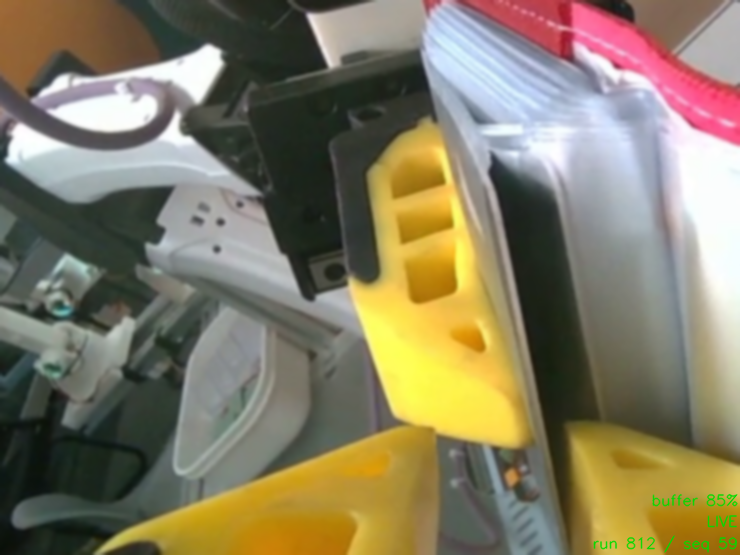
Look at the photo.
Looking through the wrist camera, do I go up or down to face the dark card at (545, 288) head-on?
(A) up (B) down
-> A
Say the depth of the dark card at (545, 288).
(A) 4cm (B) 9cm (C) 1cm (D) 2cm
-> B
